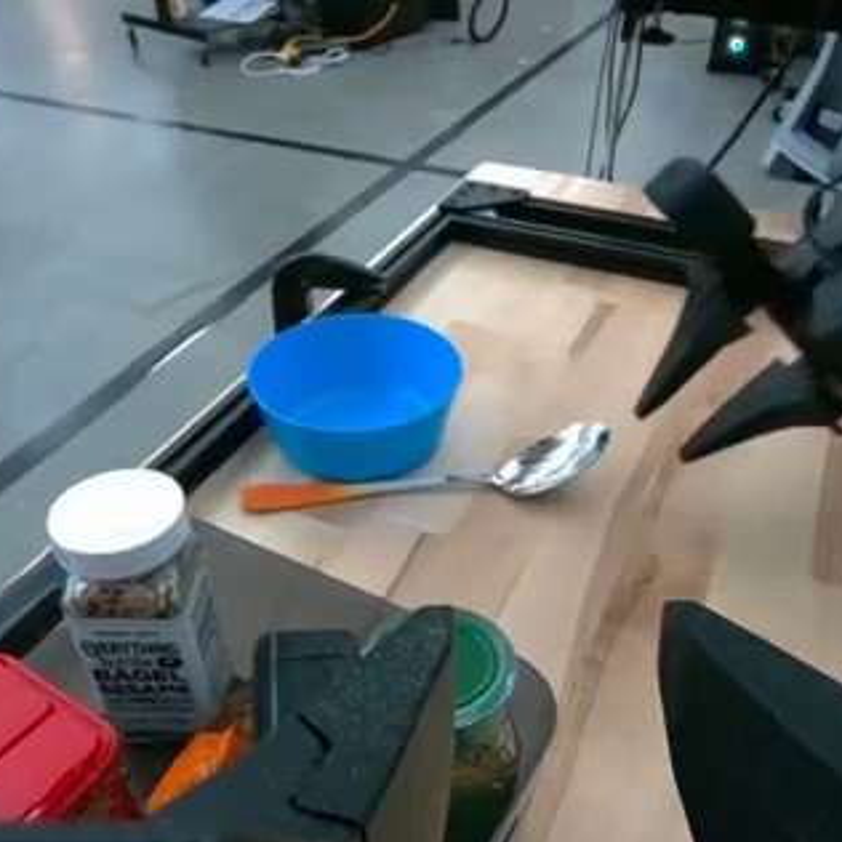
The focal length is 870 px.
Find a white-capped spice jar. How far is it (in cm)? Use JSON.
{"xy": [126, 544], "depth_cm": 28.1}
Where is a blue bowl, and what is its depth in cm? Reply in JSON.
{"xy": [355, 374], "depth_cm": 53.3}
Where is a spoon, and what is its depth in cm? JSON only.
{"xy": [558, 456], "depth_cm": 48.6}
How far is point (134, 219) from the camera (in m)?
2.87
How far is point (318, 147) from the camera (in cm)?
338.5
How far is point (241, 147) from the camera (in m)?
3.37
